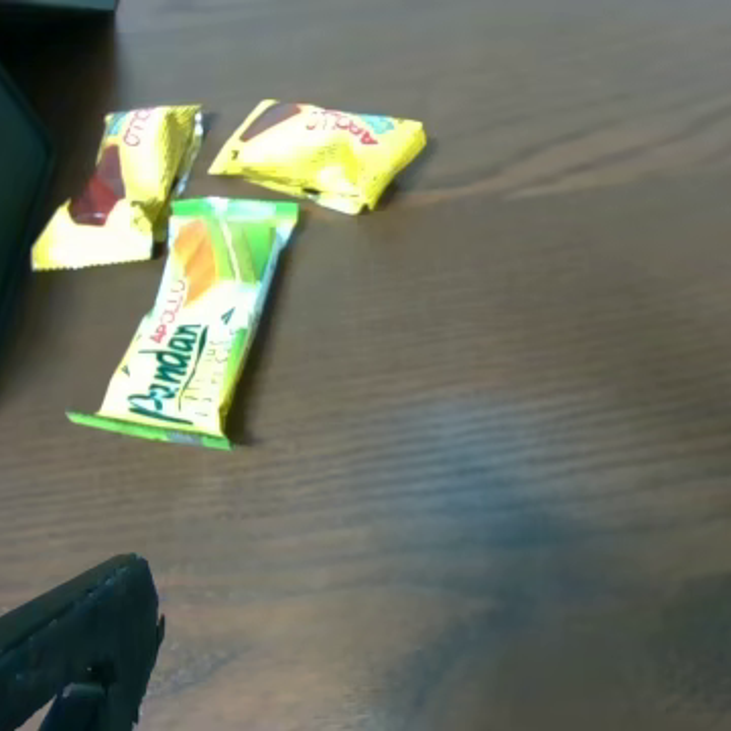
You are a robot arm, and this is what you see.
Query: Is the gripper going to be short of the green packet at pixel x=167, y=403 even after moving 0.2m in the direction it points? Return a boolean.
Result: false
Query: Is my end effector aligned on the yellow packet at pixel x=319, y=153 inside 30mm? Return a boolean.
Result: false
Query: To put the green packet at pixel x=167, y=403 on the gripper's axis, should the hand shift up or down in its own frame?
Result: down
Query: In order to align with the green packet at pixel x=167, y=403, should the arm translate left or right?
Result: left
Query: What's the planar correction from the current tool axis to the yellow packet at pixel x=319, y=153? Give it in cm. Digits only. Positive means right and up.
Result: (-6.7, 3.4)
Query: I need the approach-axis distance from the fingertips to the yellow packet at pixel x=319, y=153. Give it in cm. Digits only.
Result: 23.4
